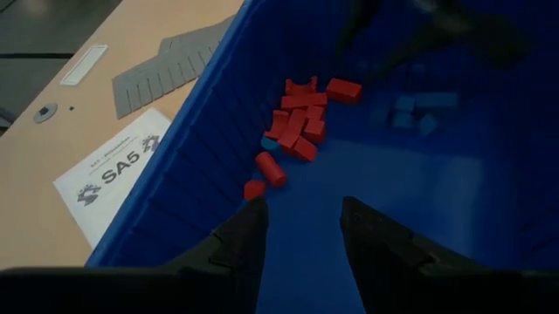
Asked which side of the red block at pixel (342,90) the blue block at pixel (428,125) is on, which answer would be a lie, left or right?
Left.
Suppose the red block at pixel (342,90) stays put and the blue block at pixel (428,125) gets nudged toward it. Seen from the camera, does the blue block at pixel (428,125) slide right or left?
Left.
